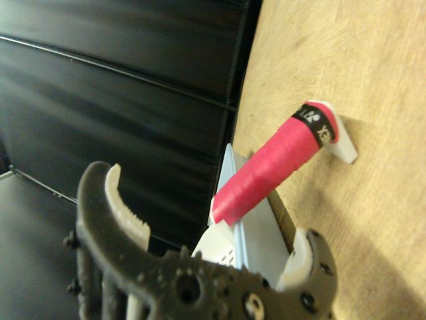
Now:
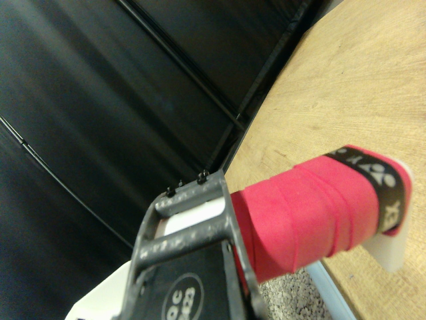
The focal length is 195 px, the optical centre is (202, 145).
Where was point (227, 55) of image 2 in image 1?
[201, 53]
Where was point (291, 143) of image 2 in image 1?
[256, 102]
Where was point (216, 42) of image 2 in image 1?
[189, 46]
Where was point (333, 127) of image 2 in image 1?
[269, 75]
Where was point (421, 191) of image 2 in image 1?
[295, 88]
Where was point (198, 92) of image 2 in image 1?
[188, 91]
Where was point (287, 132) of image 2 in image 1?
[254, 95]
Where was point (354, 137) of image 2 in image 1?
[276, 75]
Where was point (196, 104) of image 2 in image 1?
[188, 102]
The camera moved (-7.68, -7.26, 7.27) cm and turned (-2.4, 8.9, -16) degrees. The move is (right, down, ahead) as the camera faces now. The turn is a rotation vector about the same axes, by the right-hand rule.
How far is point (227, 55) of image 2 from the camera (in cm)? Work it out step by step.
In image 1: (201, 53)
Lens distortion: small
Without the rotation = (201, 53) rotated by (2.4, -8.9, 16) degrees = (198, 42)
Parallax in x = 198 − 227 = -29 px
Pixels from centre = 198 − 202 = -4 px
Depth = (focal length × move right − pixels from centre × move ahead) / parallax = (195 × (-7.68) − (-4) × 7.27) / (-29) = (-1497.6 − (-29.08)) / (-29) = -1468.52 / (-29) = 50.6 cm
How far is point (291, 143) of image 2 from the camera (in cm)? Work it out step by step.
In image 1: (256, 102)
Lens distortion: small
Without the rotation = (256, 102) rotated by (2.4, -8.9, 16) degrees = (236, 107)
Parallax in x = 236 − 291 = -55 px
Pixels from centre = 236 − 202 = 34 px
Depth = (focal length × move right − pixels from centre × move ahead) / parallax = (195 × (-7.68) − 34 × 7.27) / (-55) = (-1497.6 − 247.18) / (-55) = -1744.78 / (-55) = 31.7 cm
